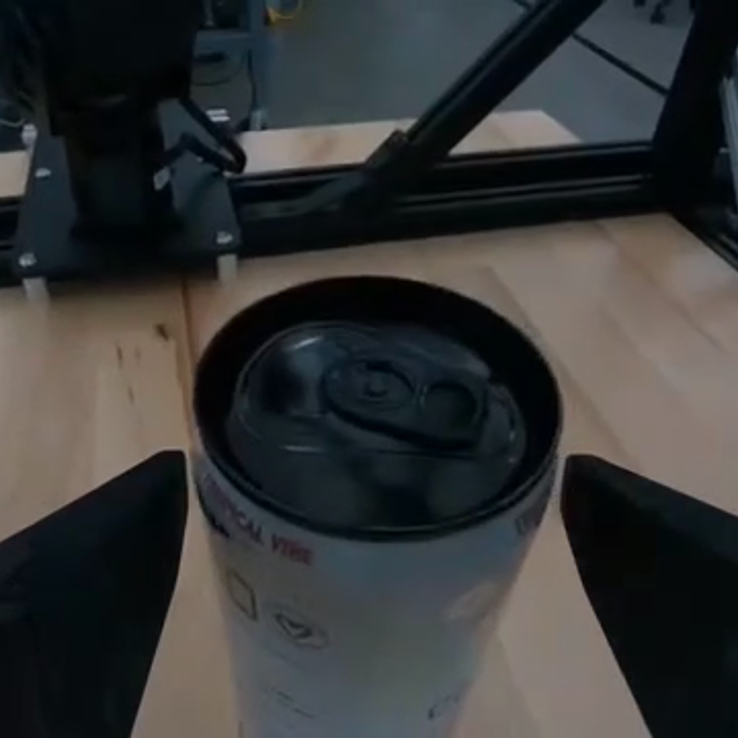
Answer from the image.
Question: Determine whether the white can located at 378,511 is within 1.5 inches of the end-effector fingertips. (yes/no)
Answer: yes

